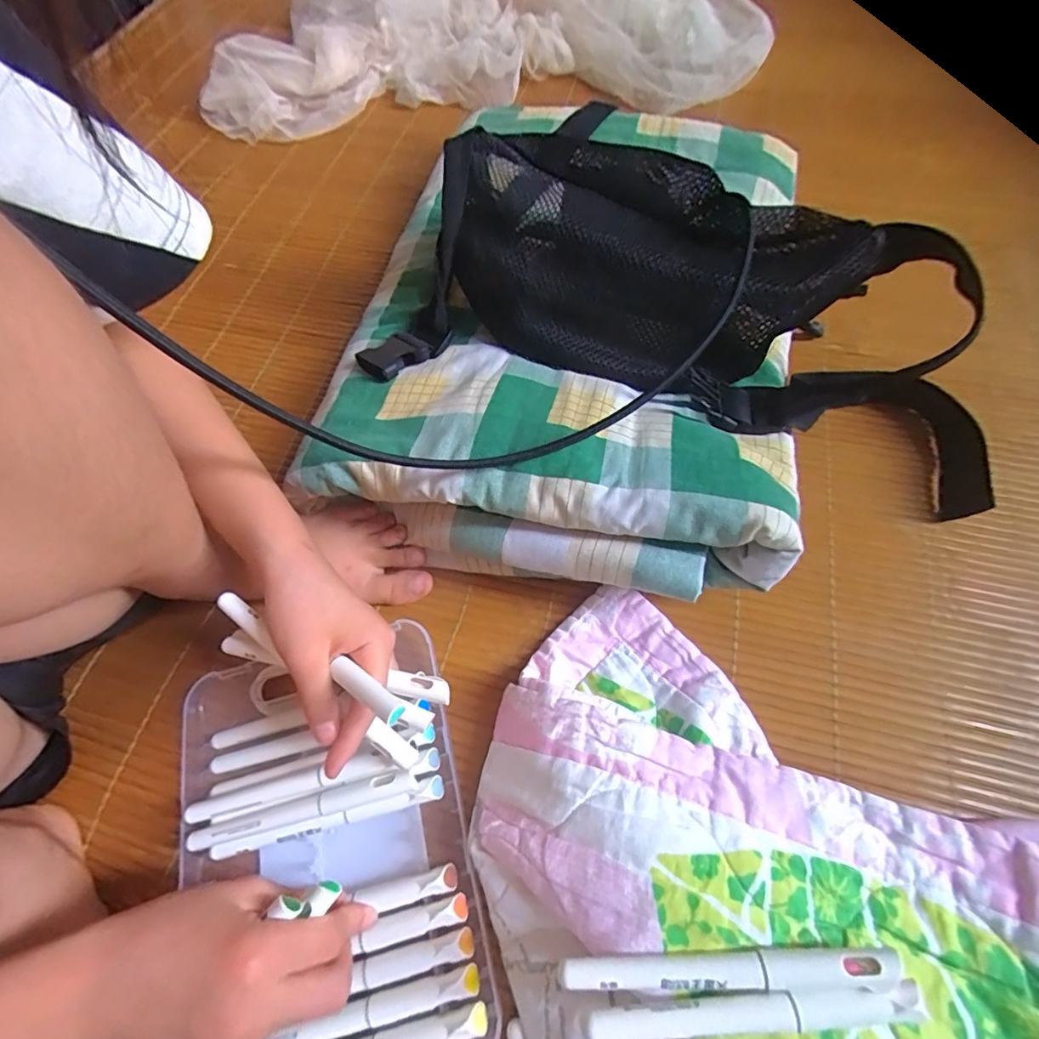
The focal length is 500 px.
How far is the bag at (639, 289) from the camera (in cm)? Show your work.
Edge pixels: (361, 351), (991, 508)
True size ~ 44.1 cm
Apparent size = sqrt((991 - 361)**2 + (508 - 351)**2) = 649 px
Depth = focal length * true size / apparent size = 500 * 44.1 / 649 = 34.0 cm
